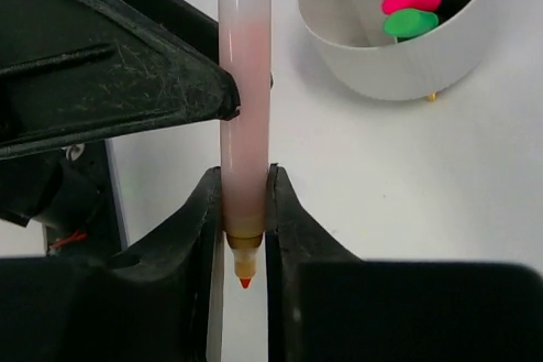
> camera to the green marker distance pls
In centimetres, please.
Approximately 27.3 cm.
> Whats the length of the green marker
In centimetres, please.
Approximately 3.8 cm.
